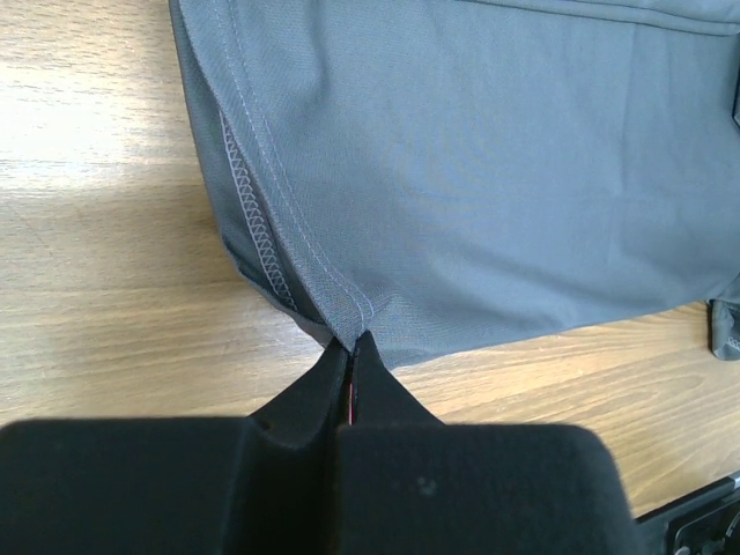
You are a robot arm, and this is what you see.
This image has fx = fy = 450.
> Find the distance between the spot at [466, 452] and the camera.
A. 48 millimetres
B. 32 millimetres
B
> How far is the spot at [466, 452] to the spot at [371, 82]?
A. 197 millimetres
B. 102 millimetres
A
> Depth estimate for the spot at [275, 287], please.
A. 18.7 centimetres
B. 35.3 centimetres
A
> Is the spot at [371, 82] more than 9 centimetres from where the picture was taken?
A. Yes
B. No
A
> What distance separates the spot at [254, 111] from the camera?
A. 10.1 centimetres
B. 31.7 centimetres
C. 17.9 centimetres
C
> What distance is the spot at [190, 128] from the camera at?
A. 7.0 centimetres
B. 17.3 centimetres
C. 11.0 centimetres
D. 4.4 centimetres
B
